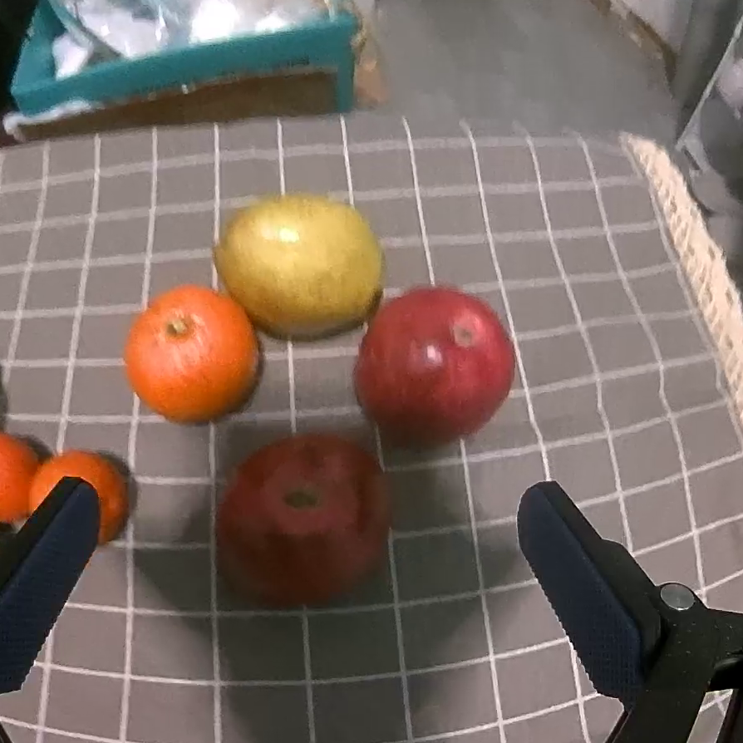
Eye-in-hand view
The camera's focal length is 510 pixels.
Suppose a haze effect is added that grows stronger toward the top of the picture; which of the yellow fruit near (299, 261) or the big red apple near (434, 373) looks hazier?
the yellow fruit
To swap the places of the big red apple near (434, 373) and the yellow fruit near (299, 261), which way in the image must the yellow fruit near (299, 261) move, left or right?
right
Rotate this image 180 degrees: would the yellow fruit near (299, 261) then appear lower than the big red apple near (434, 373)?
yes
If the arm must stay on the far side of the yellow fruit near (299, 261) from the big red apple near (434, 373), which side of the yellow fruit near (299, 261) should it be on, right or left?
left
